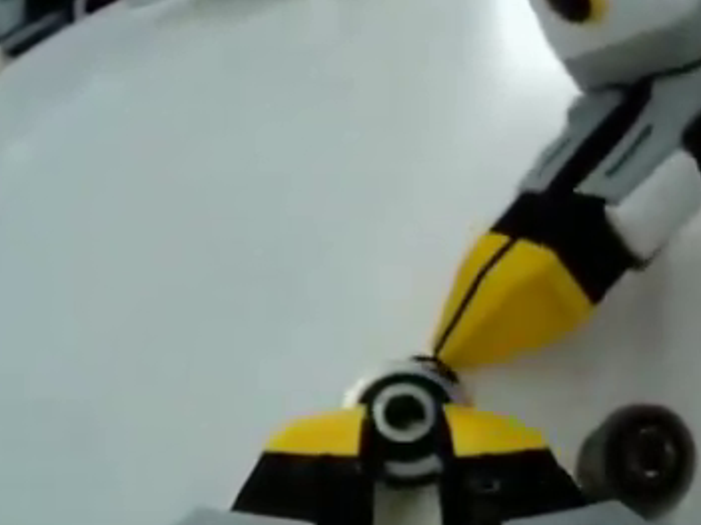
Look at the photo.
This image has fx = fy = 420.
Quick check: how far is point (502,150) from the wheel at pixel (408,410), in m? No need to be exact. Looks like 0.18 m.
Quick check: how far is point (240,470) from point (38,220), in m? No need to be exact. Looks like 0.24 m.
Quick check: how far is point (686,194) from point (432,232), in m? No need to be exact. Looks like 0.12 m.
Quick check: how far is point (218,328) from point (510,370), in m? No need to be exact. Looks like 0.12 m.
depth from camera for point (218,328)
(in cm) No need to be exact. Maybe 18 cm.
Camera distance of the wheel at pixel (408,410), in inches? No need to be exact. Around 5 in.
